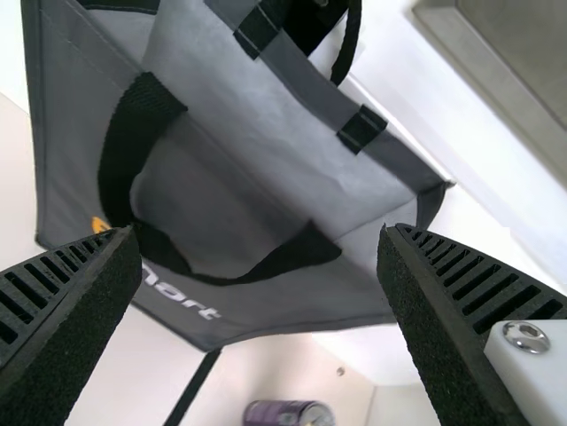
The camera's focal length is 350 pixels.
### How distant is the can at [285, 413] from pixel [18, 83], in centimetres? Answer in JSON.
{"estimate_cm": 57.4}

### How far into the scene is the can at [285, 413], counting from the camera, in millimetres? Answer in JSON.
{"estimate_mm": 433}

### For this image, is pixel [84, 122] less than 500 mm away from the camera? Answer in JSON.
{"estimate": true}

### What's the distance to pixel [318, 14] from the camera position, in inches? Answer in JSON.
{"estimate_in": 10.3}

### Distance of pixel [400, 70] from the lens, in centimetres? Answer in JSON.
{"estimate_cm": 41.6}

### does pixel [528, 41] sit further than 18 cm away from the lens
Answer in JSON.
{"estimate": true}

